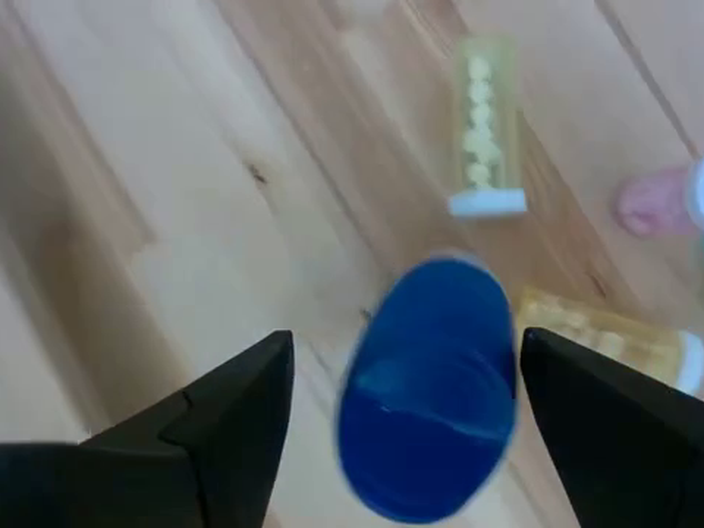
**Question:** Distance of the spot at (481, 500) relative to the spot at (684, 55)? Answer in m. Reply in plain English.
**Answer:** The segment joining the spot at (684, 55) and the spot at (481, 500) has a length of 0.190 m.

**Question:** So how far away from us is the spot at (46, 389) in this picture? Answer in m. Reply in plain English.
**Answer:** Relative to the camera, the spot at (46, 389) sits at a depth of 0.168 m.

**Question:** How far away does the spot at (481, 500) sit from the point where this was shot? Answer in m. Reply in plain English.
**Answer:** In camera coordinates, the spot at (481, 500) has a depth of 0.192 m.

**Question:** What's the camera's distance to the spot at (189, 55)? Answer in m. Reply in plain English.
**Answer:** In camera coordinates, the spot at (189, 55) has a depth of 0.204 m.

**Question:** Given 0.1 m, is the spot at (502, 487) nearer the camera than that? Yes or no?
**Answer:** no

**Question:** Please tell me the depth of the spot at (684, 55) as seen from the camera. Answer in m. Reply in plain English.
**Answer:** Seen from the camera, the spot at (684, 55) lies at a depth of 0.173 m.

